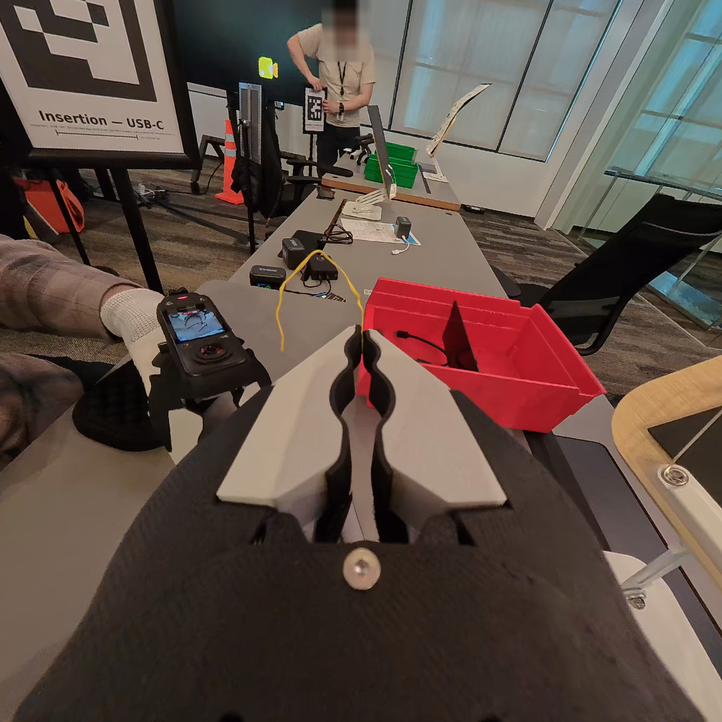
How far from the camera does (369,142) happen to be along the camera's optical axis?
1941mm

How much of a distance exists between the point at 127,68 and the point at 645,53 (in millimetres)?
5408

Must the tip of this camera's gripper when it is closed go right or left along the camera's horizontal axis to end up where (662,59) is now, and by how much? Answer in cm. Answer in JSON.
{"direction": "right", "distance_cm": 331.2}

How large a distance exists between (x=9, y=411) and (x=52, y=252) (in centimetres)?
17.2

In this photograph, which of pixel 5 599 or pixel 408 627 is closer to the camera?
pixel 408 627

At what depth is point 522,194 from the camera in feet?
14.699

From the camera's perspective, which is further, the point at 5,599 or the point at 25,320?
the point at 25,320

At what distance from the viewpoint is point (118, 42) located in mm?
427

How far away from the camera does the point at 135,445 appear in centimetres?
32.0

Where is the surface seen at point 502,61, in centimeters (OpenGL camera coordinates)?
(172.2, 364.8, -368.4)

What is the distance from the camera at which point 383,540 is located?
0.296 metres

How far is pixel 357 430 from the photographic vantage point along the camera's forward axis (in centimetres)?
39.1

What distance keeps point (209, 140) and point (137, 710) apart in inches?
167.81

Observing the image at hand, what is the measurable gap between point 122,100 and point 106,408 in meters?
0.470

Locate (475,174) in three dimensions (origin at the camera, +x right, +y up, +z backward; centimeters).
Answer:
(164.6, 268.7, -436.9)

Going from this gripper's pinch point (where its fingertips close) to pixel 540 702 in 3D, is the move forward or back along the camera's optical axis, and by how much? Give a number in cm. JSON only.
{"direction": "back", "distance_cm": 11.5}

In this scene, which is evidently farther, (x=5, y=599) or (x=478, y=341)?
(x=478, y=341)

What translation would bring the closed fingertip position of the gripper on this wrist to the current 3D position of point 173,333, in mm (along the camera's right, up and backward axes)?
(-137, 5, -69)

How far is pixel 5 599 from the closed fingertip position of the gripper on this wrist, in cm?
33.5

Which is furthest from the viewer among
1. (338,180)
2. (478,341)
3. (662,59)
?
(662,59)

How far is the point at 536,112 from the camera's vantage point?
12.976ft

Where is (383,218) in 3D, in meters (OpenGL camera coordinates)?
(0.099, 0.622, -1.324)

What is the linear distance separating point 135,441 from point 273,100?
12.017 feet

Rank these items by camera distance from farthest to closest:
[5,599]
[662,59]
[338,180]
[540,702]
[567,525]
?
[662,59], [338,180], [5,599], [567,525], [540,702]

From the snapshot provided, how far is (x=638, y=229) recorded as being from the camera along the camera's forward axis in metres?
0.815

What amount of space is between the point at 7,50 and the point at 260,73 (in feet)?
10.690

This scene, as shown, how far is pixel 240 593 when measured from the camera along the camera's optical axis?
47 mm
